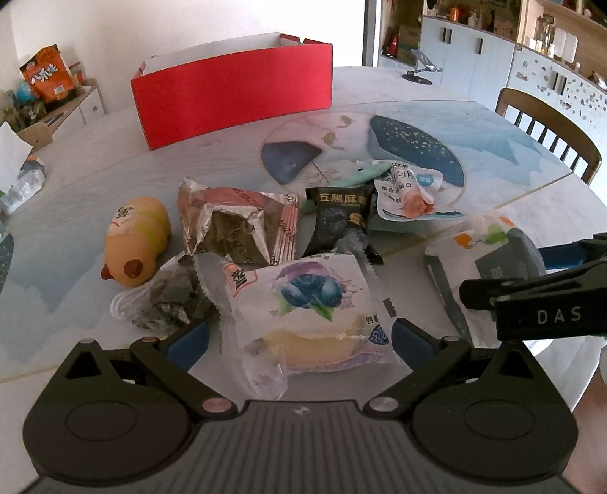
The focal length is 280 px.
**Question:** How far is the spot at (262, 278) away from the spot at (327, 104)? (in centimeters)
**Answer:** Somewhere around 36.5 cm.

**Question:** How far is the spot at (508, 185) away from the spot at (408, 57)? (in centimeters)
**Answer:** Somewhere around 274.5 cm.

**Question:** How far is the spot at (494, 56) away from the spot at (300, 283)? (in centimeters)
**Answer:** Somewhere around 239.2 cm.

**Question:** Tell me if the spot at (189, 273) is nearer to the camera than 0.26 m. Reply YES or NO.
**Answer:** YES

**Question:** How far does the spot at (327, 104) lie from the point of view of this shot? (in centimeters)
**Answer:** Its depth is about 39.8 cm.

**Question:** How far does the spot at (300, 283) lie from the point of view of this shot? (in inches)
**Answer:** It's about 5.2 in away.

